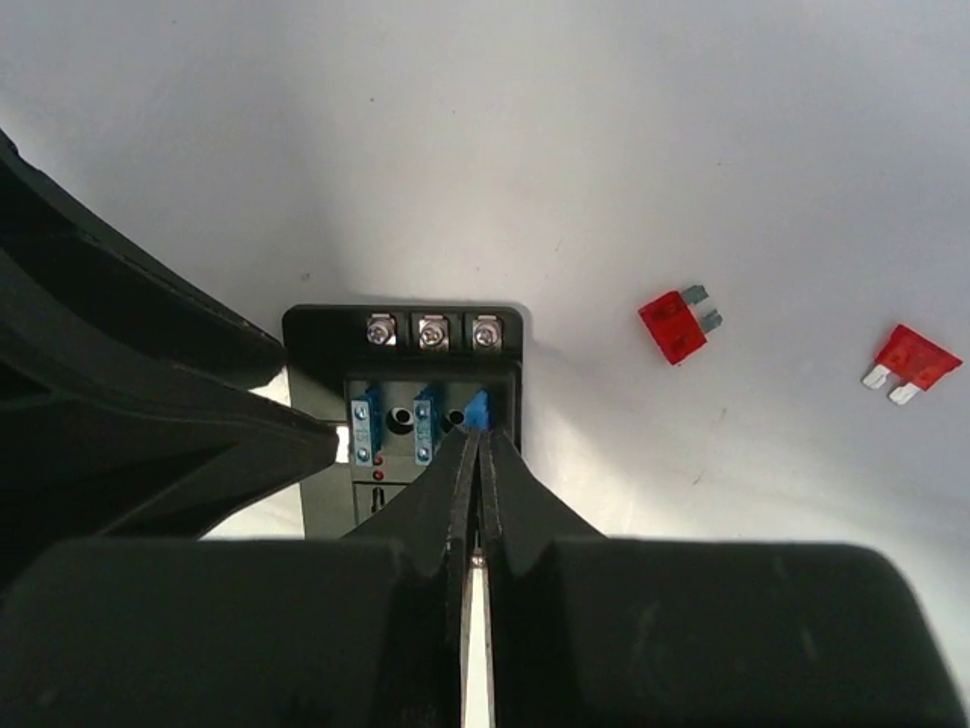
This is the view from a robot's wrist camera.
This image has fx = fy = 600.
Input: What's the approach distance from the fingertips to the red blade fuse at (911, 357)?
Output: Estimated 2.5 cm.
Input: Q: lateral offset of the red blade fuse at (911, 357) from the end effector's fingertips.
Output: Should be 12.3 cm to the right.
